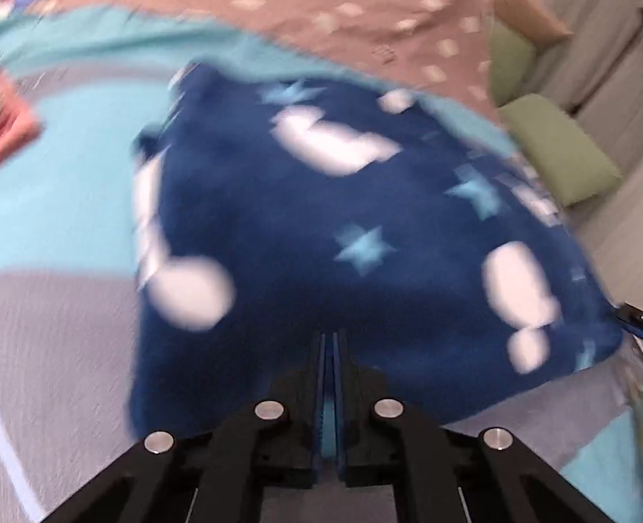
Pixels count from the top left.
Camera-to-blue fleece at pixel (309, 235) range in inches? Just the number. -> 6.4
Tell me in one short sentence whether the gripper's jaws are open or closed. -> The gripper's jaws are closed, or very nearly so.
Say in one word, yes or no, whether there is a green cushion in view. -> Yes
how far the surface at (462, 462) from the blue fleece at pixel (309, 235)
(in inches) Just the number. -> 4.7
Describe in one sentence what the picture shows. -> A black gripper is in front of a dark blue fabric with white shapes and light blue stars, lying on a blue and grey cloth surface with a green cushion in the background.
